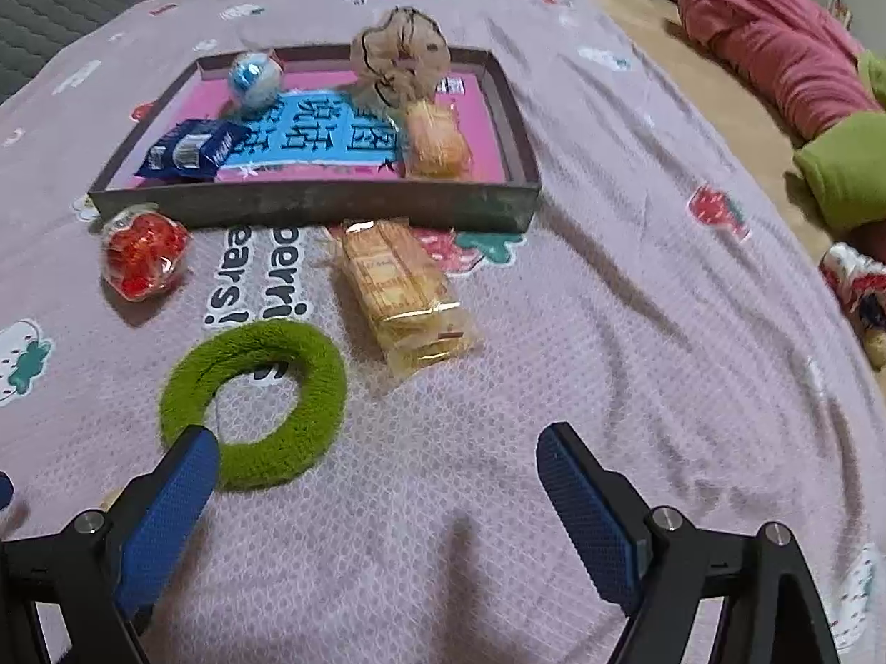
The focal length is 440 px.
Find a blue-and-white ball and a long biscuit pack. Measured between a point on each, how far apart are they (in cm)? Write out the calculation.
Blue-and-white ball: pixel (255, 77), depth: about 31.5 cm
Long biscuit pack: pixel (404, 295), depth: about 18.6 cm
Offset across the image: about 21.6 cm
Depth offset = 31.5 - 18.6 = 12.9 cm
Straight-line distance = sqrt(offset across the image^2 + depth offset^2) = sqrt(21.6^2 + 12.9^2) = 25.2 cm
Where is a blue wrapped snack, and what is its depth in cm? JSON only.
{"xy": [191, 151], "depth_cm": 27.8}
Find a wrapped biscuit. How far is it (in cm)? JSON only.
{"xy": [437, 138], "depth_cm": 27.2}
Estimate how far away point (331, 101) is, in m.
0.356
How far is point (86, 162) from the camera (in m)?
0.319
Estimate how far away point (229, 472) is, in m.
0.149
